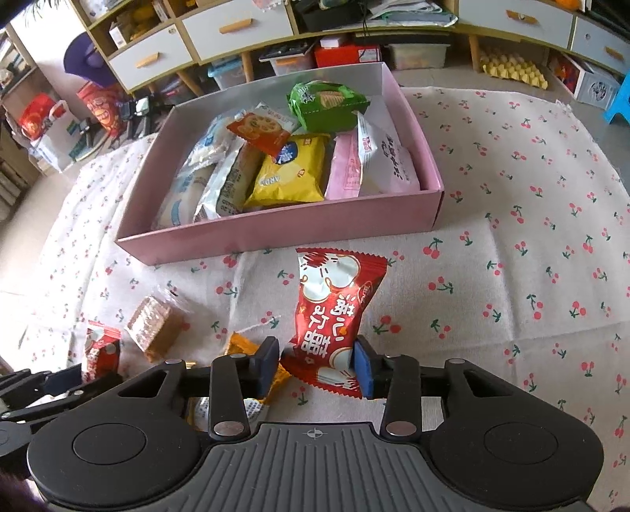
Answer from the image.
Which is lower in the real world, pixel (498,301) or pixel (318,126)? pixel (498,301)
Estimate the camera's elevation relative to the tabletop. 18.2 cm
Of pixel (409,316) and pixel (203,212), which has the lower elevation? pixel (409,316)
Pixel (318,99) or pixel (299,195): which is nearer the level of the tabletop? pixel (299,195)
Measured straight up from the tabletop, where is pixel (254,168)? 2.1 cm
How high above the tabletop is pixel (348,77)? 3.1 cm
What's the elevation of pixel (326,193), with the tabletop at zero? 2.5 cm
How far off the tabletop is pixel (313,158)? 2.8 cm
